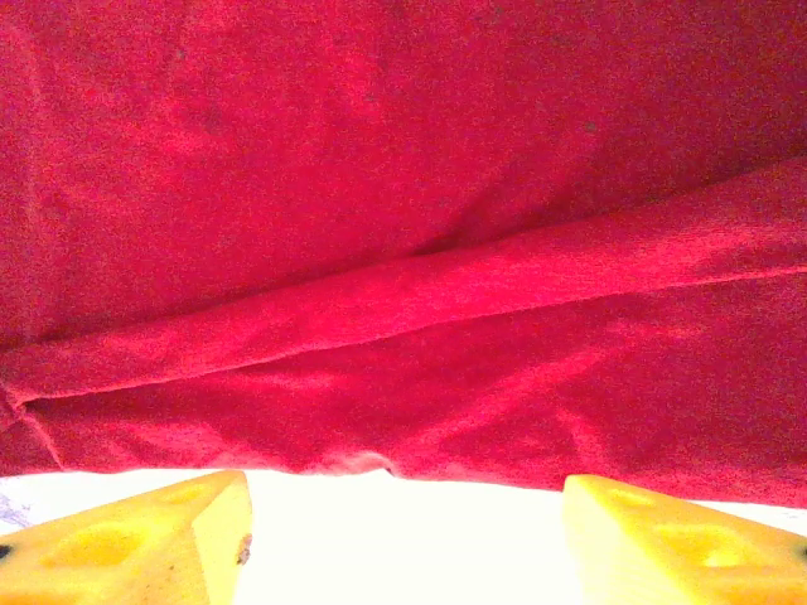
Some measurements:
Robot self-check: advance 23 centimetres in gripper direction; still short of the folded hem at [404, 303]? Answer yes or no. No.
